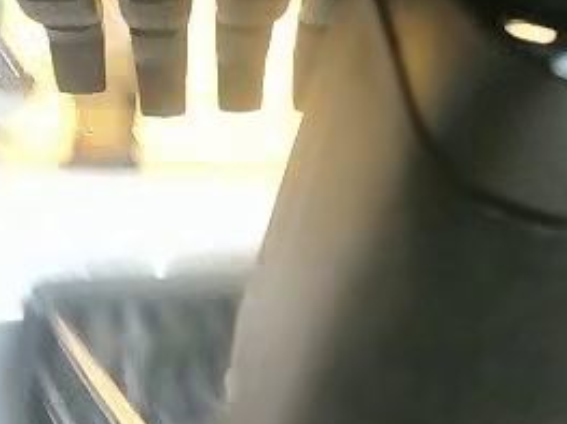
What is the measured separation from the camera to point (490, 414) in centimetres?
6.5

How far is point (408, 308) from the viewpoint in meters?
0.06

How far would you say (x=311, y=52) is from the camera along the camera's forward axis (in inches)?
4.56

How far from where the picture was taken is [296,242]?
6.7cm

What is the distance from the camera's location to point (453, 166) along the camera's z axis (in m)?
0.05

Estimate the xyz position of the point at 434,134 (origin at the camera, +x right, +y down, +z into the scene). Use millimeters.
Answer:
(11, -6, 50)

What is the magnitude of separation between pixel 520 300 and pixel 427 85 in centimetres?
2.0

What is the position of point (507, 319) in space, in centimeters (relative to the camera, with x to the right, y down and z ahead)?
(1.9, 0.9, 5.8)

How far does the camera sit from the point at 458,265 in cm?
5.5

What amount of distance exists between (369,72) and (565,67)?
1.5 centimetres

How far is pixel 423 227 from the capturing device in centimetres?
5.4

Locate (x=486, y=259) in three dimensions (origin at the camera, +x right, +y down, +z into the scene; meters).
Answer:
(0.016, 0.004, 0.054)

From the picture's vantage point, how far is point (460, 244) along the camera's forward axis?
0.05 metres

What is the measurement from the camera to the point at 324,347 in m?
0.07
